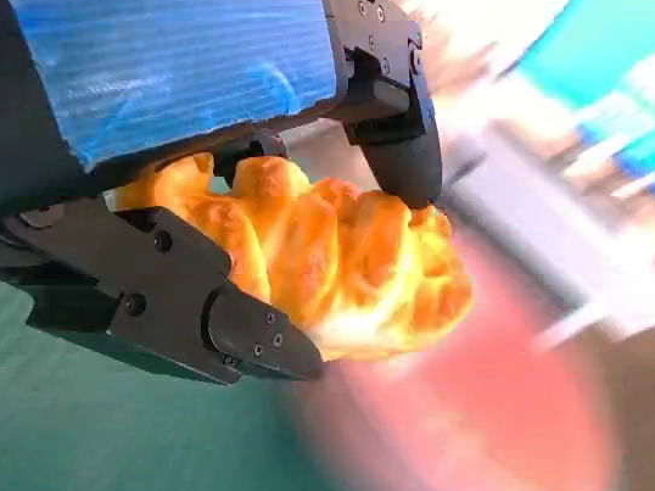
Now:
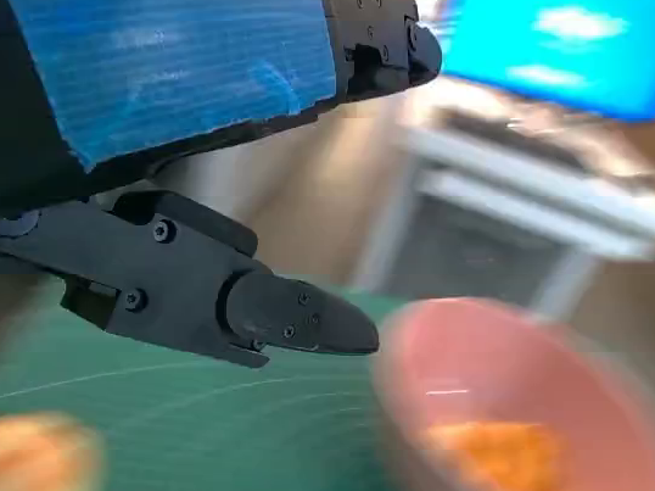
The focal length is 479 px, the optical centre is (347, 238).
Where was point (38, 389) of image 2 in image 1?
out of view
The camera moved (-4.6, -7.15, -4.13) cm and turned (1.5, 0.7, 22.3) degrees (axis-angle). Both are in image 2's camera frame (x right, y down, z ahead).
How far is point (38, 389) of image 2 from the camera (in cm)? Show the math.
In image 1: out of view, so can't triangulate
Depth by eye ≈ 30.5 cm
